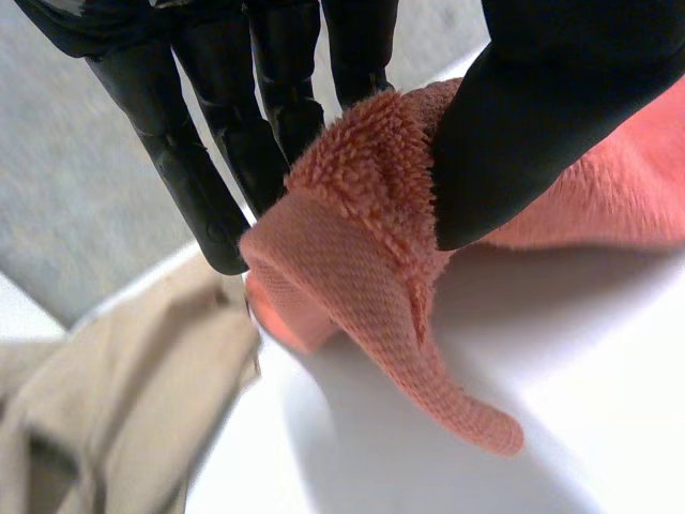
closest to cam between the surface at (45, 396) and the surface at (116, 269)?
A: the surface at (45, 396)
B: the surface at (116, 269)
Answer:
A
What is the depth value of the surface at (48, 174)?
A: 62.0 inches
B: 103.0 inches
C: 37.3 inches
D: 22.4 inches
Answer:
D
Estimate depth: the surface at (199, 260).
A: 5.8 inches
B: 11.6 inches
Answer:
B
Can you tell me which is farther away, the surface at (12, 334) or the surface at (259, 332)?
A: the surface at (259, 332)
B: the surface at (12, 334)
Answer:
B
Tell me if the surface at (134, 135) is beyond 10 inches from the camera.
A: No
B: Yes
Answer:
B
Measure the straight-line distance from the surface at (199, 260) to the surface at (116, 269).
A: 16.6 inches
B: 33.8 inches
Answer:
A
